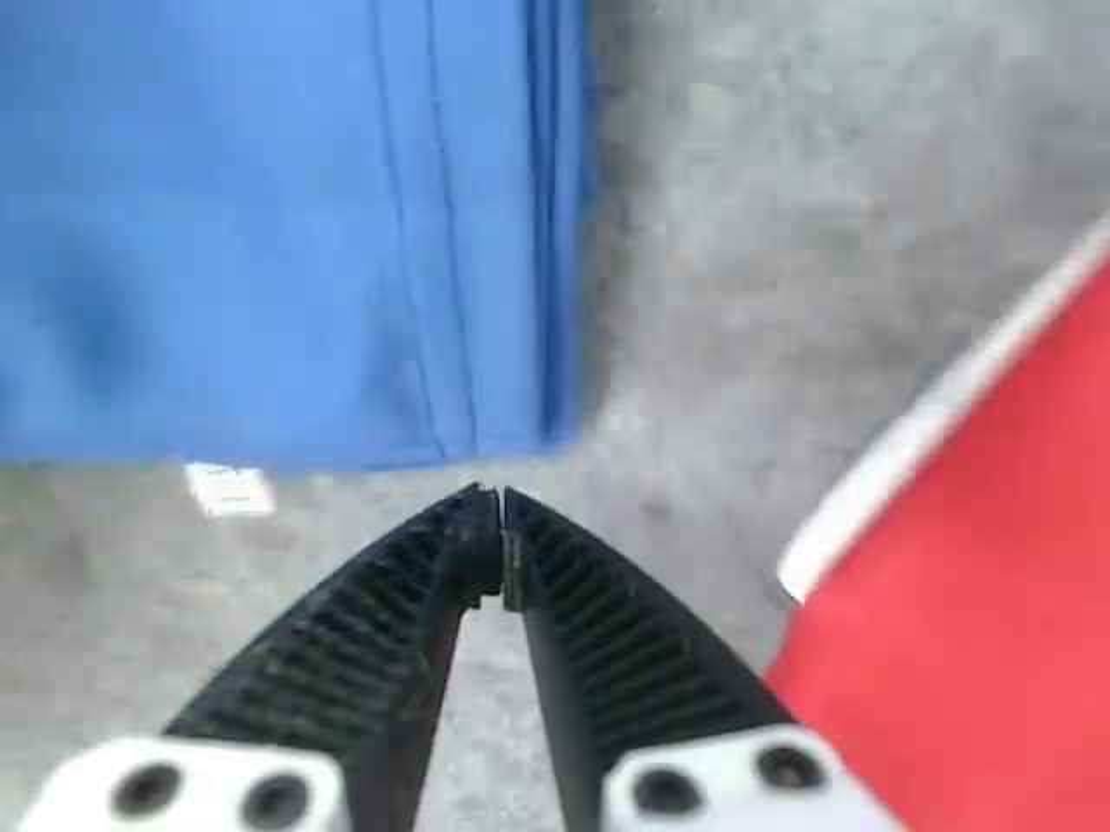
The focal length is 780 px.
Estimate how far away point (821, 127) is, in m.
0.12
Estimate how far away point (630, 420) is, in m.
0.15
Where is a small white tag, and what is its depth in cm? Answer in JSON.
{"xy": [226, 493], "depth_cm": 16.9}
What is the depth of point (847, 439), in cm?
15.4
